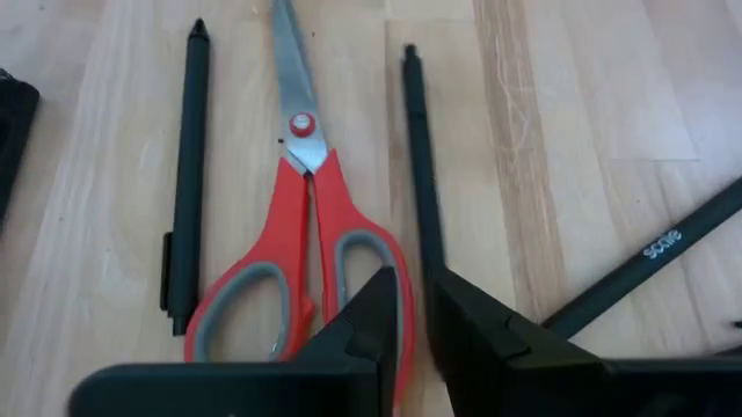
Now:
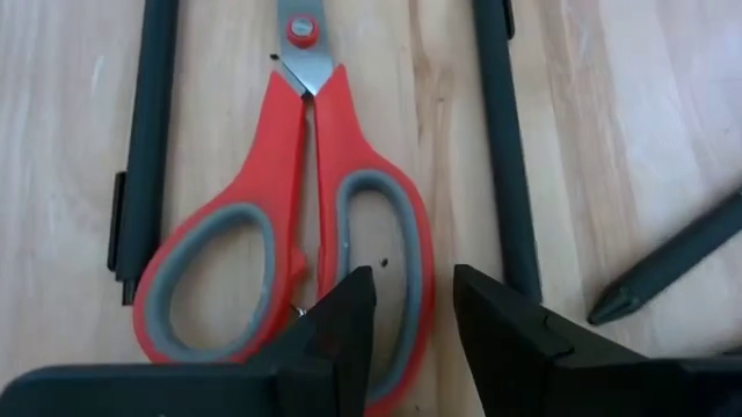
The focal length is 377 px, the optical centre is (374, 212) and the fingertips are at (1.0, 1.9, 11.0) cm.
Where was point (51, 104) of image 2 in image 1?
[108, 176]
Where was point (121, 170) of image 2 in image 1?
[168, 231]
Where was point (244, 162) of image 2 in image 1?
[263, 228]
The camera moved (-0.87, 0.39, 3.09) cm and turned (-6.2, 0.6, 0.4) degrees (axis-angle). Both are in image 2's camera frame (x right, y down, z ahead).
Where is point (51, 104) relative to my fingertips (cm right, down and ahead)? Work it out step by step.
Same point in image 1: (108, 176)
Lens distortion: small
Without the rotation = (108, 176) rotated by (6.2, -0.6, -0.4) degrees = (97, 136)
Disparity in x = 97 - 51 = 46 px
Pixels from centre = 97 - 374 = -277 px
Depth = (focal length * move right - pixels from centre * move ahead) / disparity = (377 * (-0.87) - (-277) * 3.09) / 46 = (-327.99 - (-855.93)) / 46 = 527.94 / 46 = 11.5 cm
Right of the camera = (x - centre x) * depth / focal length = (51 - 374) * 11.5 / 377 = -9.9 cm
Down from the camera = (y - centre y) * depth / focal length = (104 - 212) * 11.5 / 377 = -3.3 cm
Offset = (right, down, depth) - fingertips = (-9.9, -3.3, 11.5) - (1.0, 1.9, 11.0) = (-10.9, -5.2, 0.5) cm
If I closed now, would that point be between the fingertips? no
